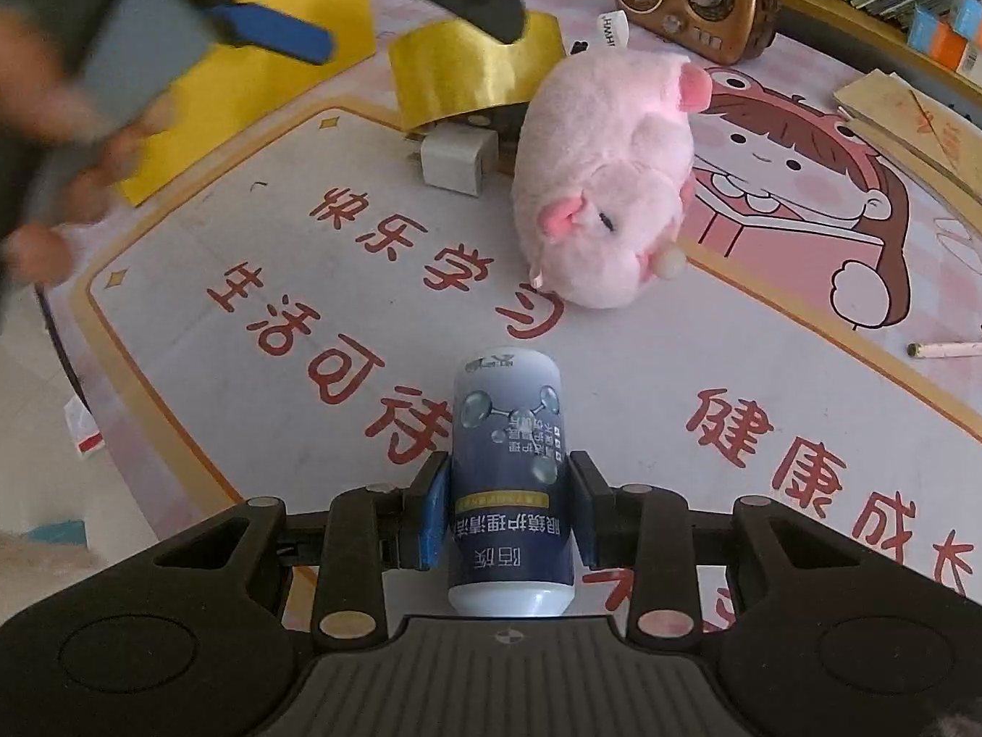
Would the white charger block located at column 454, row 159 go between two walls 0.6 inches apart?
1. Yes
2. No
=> 2
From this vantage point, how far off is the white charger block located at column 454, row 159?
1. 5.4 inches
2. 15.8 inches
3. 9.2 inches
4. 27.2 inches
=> 3
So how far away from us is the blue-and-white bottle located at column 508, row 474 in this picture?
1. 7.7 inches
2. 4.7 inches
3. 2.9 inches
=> 2
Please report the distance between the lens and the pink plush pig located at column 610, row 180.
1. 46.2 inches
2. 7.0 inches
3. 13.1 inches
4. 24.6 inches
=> 2
